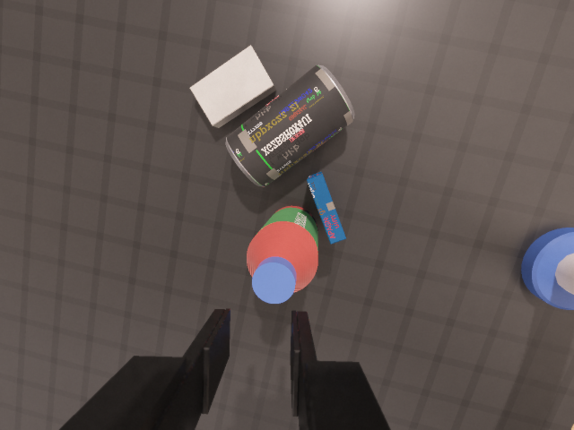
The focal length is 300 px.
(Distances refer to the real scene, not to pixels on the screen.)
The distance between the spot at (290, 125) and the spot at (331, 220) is 9.6 centimetres.
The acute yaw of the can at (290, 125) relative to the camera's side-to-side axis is 36°.
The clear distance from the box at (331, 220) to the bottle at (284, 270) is 1.1 centimetres.
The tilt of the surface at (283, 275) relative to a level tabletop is 0°.
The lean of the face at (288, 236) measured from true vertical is 28°.
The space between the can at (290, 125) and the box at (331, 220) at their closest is 1.9 centimetres.
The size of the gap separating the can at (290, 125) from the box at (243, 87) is 1.6 centimetres.
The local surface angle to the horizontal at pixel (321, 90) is 9°.
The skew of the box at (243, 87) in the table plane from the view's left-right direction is 31°.
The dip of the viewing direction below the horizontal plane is 79°.
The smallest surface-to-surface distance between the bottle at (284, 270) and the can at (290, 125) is 3.1 centimetres.
